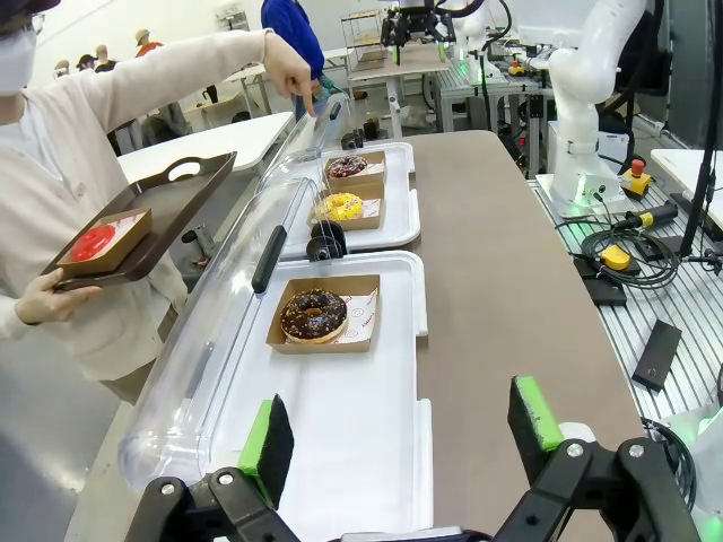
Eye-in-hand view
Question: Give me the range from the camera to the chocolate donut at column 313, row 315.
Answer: Approx. 22 in

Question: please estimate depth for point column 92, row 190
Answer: Approx. 22 in

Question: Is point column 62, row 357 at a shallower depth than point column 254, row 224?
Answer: No

